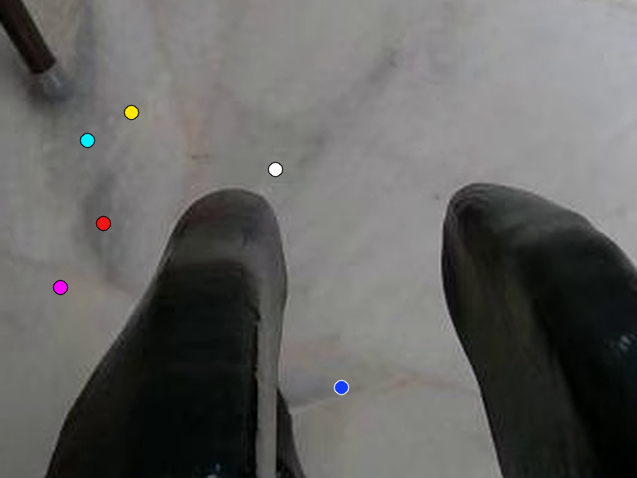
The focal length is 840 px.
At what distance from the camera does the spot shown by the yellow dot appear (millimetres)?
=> 650 millimeters
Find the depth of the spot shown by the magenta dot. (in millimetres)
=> 652 millimeters
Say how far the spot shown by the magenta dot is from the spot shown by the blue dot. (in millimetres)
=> 233 millimeters
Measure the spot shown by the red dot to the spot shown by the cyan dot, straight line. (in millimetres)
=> 67 millimeters
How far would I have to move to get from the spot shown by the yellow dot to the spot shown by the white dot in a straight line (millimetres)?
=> 124 millimeters
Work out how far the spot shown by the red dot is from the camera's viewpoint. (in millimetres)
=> 651 millimeters
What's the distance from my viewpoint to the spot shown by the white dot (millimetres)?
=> 653 millimeters
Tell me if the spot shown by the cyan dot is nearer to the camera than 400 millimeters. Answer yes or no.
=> No
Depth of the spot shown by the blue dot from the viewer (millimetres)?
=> 654 millimeters
